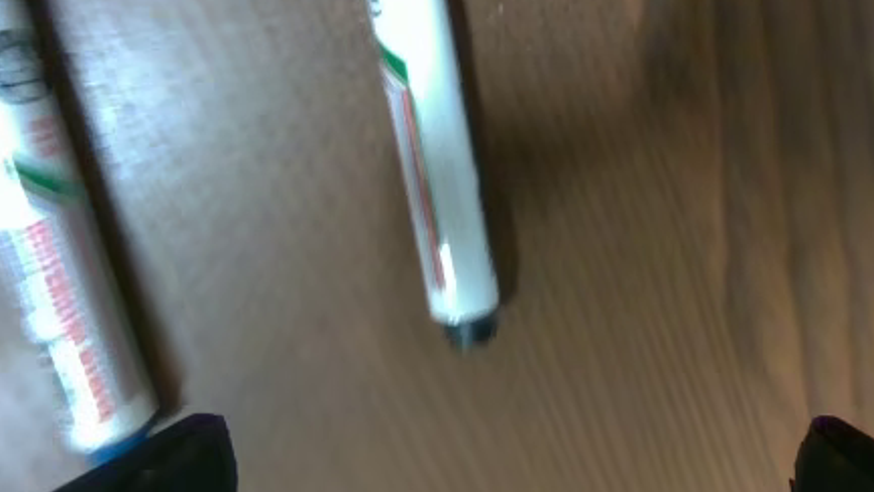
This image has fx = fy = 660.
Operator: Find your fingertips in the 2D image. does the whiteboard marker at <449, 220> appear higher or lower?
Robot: Higher
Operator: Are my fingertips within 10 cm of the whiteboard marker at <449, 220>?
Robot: Yep
